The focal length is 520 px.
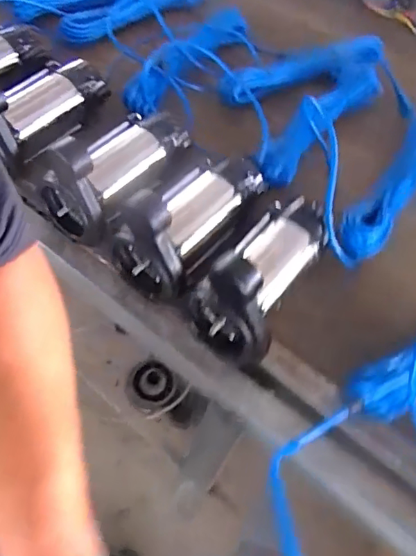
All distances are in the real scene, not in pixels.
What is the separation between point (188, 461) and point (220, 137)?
0.783m

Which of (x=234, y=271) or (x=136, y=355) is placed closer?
(x=234, y=271)

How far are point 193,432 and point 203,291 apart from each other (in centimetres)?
80.8

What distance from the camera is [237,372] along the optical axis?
2.182ft

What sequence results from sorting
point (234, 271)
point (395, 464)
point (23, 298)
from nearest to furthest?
point (23, 298)
point (234, 271)
point (395, 464)

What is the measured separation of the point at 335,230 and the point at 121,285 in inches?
12.01

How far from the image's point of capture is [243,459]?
1277 millimetres

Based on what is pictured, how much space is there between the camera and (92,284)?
710 mm

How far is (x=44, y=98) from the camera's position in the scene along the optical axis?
0.804 m

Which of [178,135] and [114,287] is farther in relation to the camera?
[178,135]

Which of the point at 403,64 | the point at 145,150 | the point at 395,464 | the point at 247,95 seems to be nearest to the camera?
the point at 395,464

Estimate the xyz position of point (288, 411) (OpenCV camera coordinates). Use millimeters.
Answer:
(96, 157, 653)

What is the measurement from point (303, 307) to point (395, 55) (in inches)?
26.35

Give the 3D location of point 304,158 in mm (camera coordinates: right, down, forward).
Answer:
(199, -250, 1066)

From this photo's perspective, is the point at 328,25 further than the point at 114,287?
Yes

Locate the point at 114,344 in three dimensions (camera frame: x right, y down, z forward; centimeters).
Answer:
(-26.5, 18.1, 147.5)

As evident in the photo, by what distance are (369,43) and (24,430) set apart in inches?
38.62

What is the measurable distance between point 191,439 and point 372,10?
1.094 m

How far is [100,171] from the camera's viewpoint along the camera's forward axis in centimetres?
70.9

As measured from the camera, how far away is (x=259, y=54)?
1.010 metres

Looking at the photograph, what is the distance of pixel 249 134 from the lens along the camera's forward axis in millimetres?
951

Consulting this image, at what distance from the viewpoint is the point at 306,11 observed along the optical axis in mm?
1174

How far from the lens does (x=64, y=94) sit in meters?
0.803
